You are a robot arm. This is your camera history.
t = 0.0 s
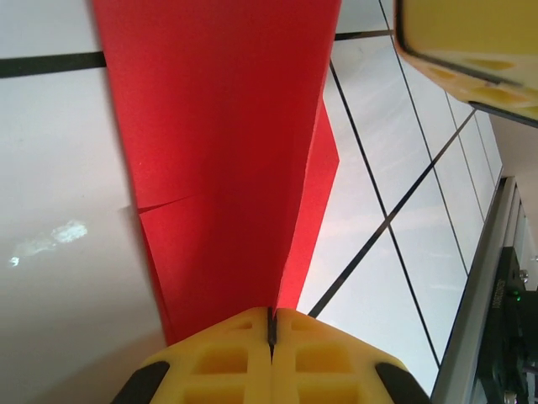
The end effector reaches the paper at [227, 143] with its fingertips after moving 1.4 cm left, 4.3 cm up and 3.1 cm forward.
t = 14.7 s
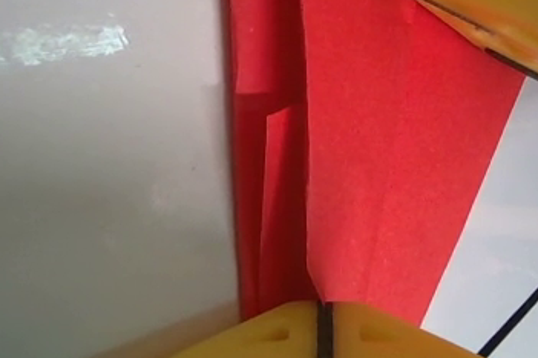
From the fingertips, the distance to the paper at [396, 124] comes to 4.0 cm.
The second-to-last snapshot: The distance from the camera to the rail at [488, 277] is 31.3 cm.
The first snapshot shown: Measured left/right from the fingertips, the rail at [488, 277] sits 20.7 cm right.
